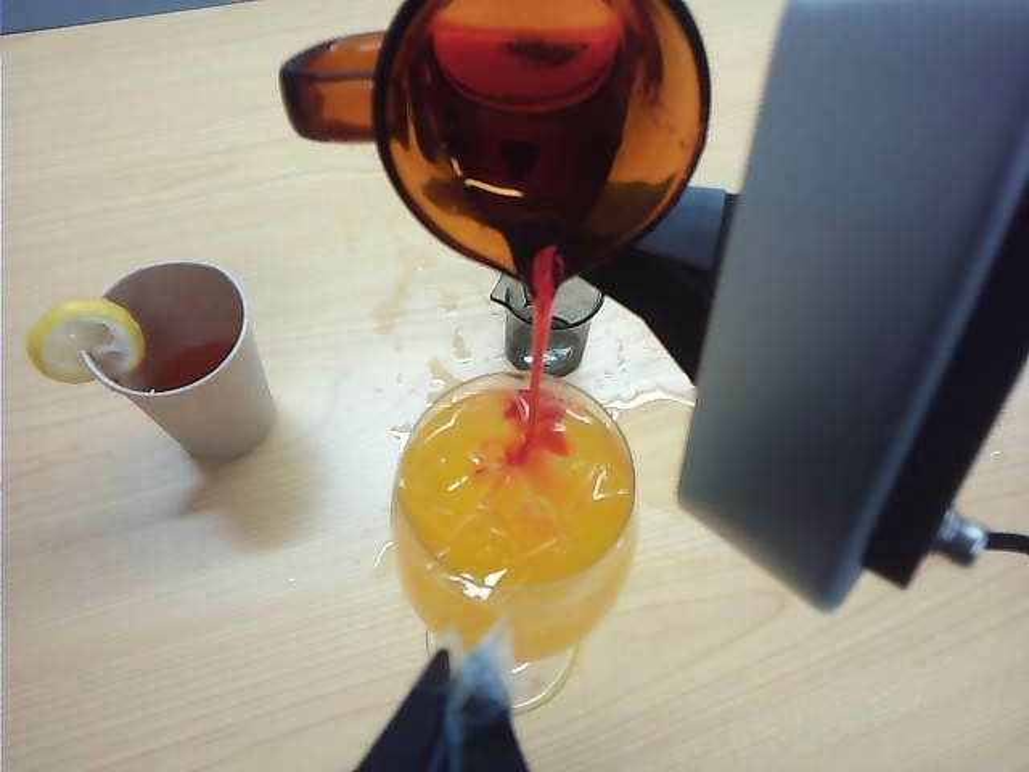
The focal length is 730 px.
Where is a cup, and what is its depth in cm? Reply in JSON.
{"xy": [219, 398], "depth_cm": 34.7}
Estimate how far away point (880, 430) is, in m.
0.068
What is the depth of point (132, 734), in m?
0.338
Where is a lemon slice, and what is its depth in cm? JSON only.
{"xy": [94, 325], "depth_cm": 33.0}
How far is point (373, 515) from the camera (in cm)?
39.5
